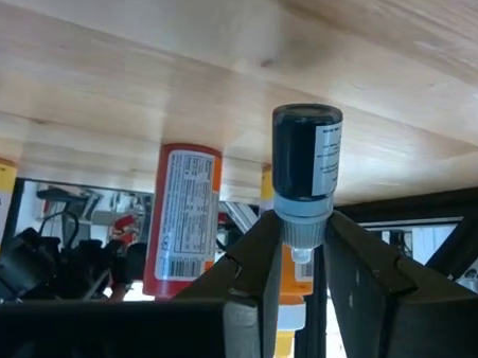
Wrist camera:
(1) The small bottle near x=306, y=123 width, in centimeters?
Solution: About 1.8 cm
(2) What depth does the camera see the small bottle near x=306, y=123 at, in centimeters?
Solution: About 8.8 cm
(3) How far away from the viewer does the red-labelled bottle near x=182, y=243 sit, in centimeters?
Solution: About 16.8 cm
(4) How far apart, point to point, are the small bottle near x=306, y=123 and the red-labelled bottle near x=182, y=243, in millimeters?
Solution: About 107 mm
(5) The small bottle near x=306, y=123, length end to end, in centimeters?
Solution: About 4.8 cm
